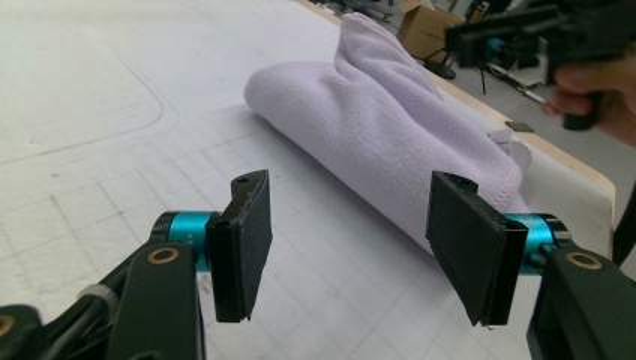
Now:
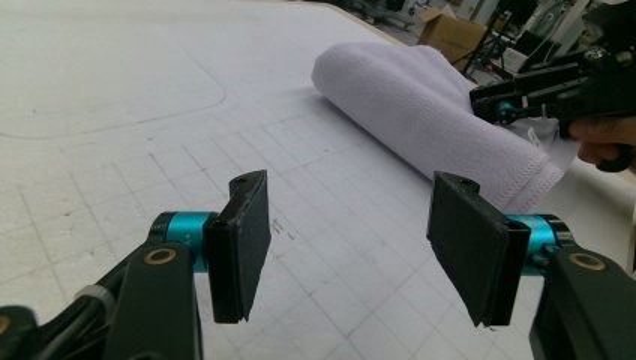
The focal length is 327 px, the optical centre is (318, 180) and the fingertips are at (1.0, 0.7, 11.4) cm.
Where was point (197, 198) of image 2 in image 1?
[106, 254]
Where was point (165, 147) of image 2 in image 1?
[74, 186]
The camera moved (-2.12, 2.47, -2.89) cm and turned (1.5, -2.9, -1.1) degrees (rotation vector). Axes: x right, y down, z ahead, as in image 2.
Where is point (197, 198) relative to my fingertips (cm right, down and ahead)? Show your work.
Match in image 1: (106, 254)
Lens distortion: small
Without the rotation = (106, 254) rotated by (-1.5, 2.9, 1.1) degrees = (126, 257)
Shift in x = 126 - 197 = -71 px
Pixels from centre = 126 - 318 = -192 px
Depth = (focal length * move right - pixels from centre * move ahead) / shift = (327 * (-2.12) - (-192) * (-2.89)) / (-71) = (-693.24 - 554.88) / (-71) = -1248.12 / (-71) = 17.6 cm
Right of the camera = (x - centre x) * depth / focal length = (197 - 318) * 17.6 / 327 = -6.5 cm
Down from the camera = (y - centre y) * depth / focal length = (198 - 180) * 17.6 / 327 = 1.0 cm
From the fingertips = (right, down, depth) - fingertips = (-6.5, 1.0, 17.6) - (1.0, 0.7, 11.4) = (-7.5, 0.3, 6.2) cm
Between the fingers? no
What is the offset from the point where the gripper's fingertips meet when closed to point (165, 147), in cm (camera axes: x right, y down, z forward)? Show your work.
Match in image 1: (74, 186)
Lens distortion: small
Without the rotation = (74, 186) rotated by (-1.5, 2.9, 1.1) degrees = (99, 190)
Shift in x = 99 - 165 = -66 px
Pixels from centre = 99 - 318 = -219 px
Depth = (focal length * move right - pixels from centre * move ahead) / shift = (327 * (-2.12) - (-219) * (-2.89)) / (-66) = (-693.24 - 632.91) / (-66) = -1326.15 / (-66) = 20.1 cm
Right of the camera = (x - centre x) * depth / focal length = (165 - 318) * 20.1 / 327 = -9.4 cm
Down from the camera = (y - centre y) * depth / focal length = (147 - 180) * 20.1 / 327 = -2.0 cm
From the fingertips = (right, down, depth) - fingertips = (-9.4, -2.0, 20.1) - (1.0, 0.7, 11.4) = (-10.4, -2.7, 8.7) cm
Between the fingers? no
